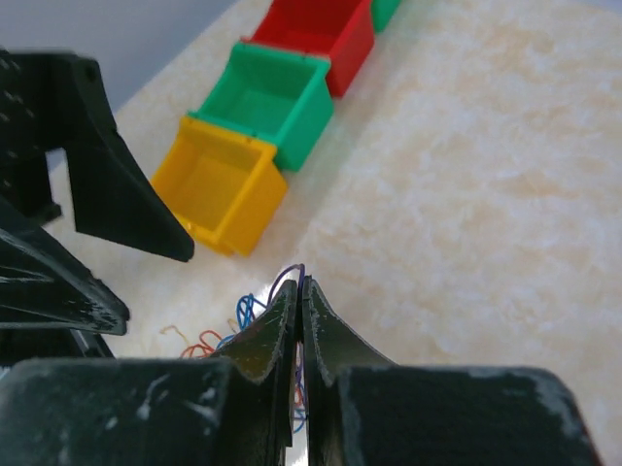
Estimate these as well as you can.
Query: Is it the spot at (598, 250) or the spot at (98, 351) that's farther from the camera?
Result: spot at (98, 351)
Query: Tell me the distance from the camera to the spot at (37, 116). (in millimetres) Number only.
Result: 190
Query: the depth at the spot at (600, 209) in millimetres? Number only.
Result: 365
